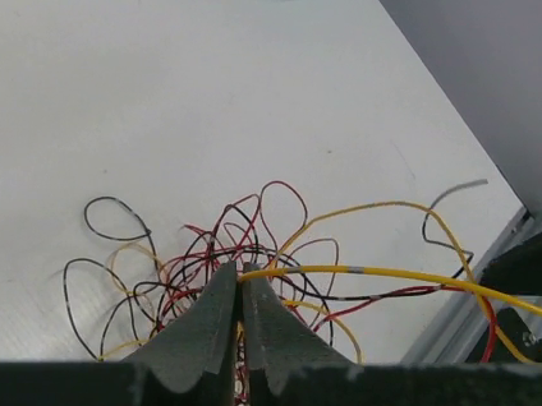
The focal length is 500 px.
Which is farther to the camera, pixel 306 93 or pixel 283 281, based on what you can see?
pixel 306 93

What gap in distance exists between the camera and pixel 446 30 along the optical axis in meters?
0.651

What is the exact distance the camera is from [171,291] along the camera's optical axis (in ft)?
1.113

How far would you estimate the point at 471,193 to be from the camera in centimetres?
56.4

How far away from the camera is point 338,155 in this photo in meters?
0.472

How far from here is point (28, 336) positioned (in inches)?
11.17

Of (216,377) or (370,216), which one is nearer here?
(216,377)

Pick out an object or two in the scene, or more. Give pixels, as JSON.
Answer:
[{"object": "yellow strand", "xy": [395, 273]}]

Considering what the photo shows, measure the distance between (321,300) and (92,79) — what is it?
248 millimetres

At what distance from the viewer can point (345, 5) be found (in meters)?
0.581

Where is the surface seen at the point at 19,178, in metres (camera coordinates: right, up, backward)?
(-0.167, 0.016, -0.316)

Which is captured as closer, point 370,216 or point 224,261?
point 224,261

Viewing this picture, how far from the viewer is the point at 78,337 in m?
0.298

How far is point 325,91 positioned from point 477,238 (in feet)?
0.736

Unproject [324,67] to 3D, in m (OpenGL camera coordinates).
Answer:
(0.051, 0.138, -0.517)

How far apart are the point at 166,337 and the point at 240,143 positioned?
1.123 ft

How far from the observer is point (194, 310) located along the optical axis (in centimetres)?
10.1

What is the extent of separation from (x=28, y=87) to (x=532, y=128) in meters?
0.578
